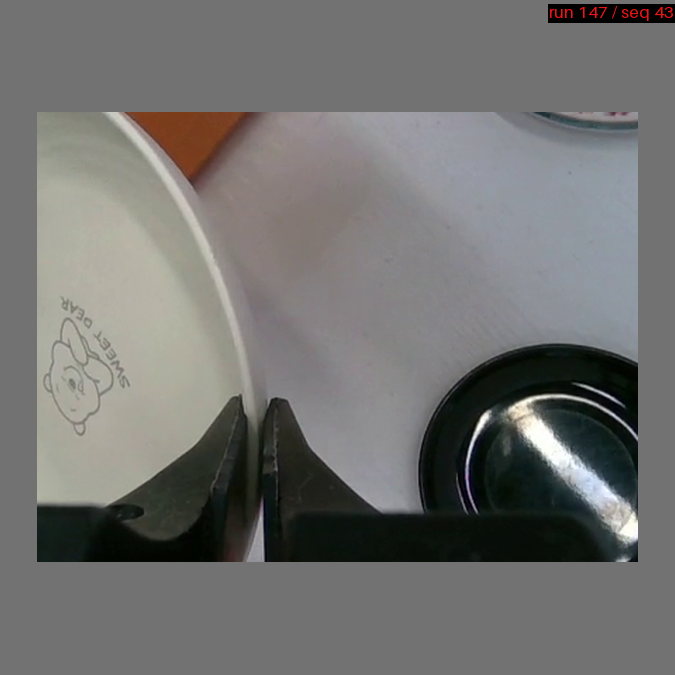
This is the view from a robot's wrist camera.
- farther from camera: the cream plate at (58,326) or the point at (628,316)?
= point at (628,316)
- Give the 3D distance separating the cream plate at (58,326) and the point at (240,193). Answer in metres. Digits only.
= 0.236
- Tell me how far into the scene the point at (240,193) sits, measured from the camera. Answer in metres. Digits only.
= 0.409
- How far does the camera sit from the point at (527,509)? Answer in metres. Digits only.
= 0.319
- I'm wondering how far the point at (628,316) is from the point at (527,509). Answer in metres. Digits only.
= 0.124
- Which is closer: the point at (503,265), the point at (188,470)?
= point at (188,470)
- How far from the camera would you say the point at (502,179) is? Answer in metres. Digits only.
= 0.363
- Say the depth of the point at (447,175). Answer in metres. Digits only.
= 0.372
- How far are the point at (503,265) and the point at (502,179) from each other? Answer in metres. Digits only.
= 0.058
